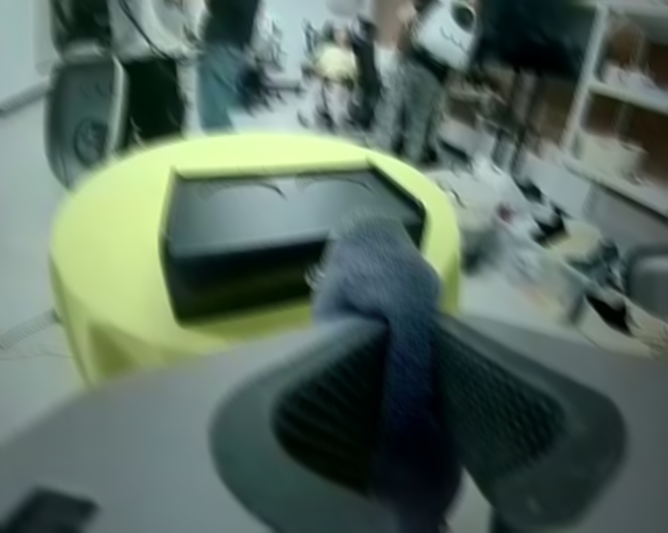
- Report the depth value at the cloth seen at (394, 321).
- 0.107 m.
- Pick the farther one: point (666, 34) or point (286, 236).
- Point (666, 34), by depth.
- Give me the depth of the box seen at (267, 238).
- About 0.281 m from the camera.
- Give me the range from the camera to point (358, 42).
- It's roughly 1.996 m from the lens.
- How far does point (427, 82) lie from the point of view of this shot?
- It's 1.652 m away.
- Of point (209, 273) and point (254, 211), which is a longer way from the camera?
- Point (254, 211) is further.
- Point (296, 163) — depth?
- I'd estimate 0.619 m.
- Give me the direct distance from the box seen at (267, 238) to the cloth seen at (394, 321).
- Roughly 0.195 m in a straight line.
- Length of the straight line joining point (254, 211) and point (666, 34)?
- I'd say 2.304 m.
